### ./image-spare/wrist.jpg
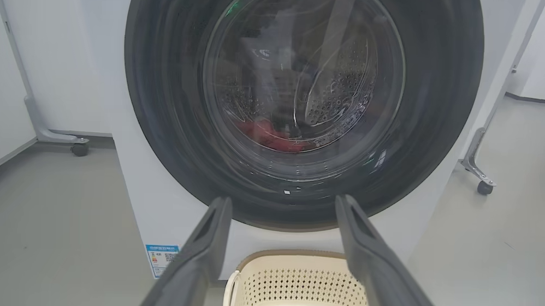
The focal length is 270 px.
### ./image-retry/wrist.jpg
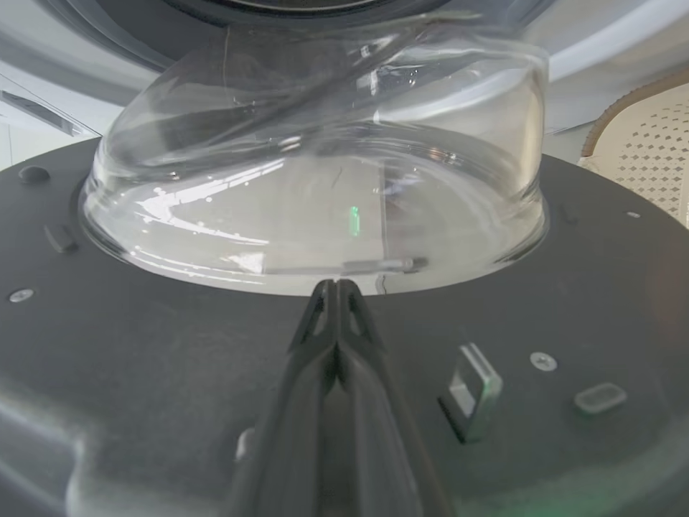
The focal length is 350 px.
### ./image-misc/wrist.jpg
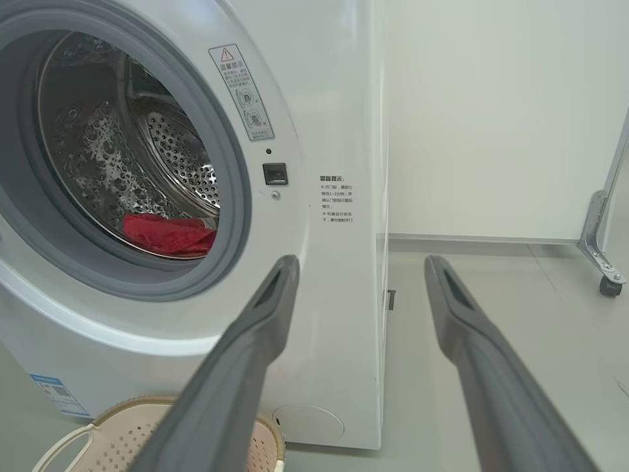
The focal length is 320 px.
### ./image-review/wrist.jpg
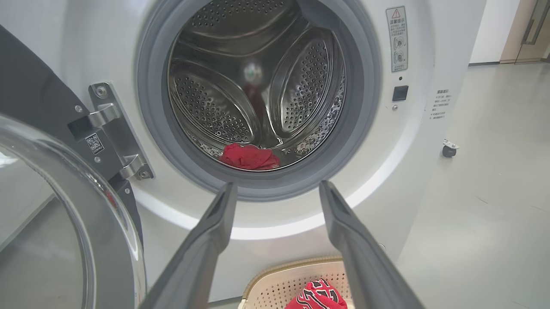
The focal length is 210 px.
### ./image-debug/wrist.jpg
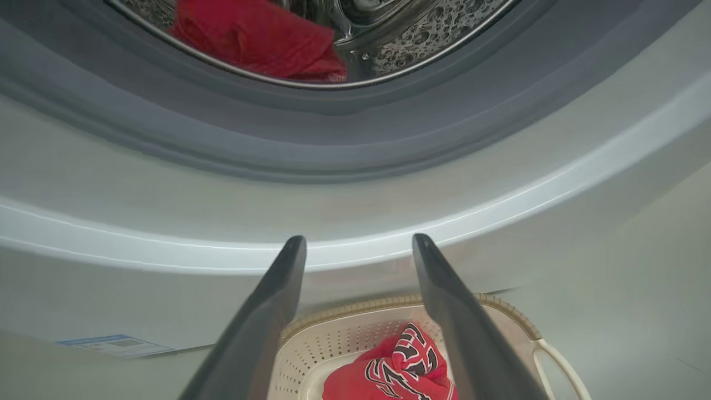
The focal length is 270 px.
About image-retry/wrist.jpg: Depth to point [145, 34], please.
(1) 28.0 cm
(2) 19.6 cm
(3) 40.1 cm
(1) 28.0 cm
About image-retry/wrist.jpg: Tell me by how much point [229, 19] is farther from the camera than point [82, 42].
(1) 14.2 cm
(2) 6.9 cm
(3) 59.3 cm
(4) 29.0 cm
(2) 6.9 cm
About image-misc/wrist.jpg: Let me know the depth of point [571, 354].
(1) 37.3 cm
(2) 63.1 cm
(2) 63.1 cm
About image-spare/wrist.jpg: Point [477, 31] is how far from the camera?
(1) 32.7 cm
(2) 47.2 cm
(1) 32.7 cm
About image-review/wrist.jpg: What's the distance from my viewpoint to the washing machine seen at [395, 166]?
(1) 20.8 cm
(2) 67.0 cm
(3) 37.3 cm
(3) 37.3 cm
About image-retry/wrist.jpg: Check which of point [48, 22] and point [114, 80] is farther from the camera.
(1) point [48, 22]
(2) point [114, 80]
(2) point [114, 80]
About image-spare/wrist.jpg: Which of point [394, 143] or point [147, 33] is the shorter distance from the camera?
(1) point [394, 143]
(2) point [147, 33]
(2) point [147, 33]
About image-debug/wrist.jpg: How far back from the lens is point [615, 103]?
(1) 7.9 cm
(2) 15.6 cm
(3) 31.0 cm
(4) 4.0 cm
(2) 15.6 cm
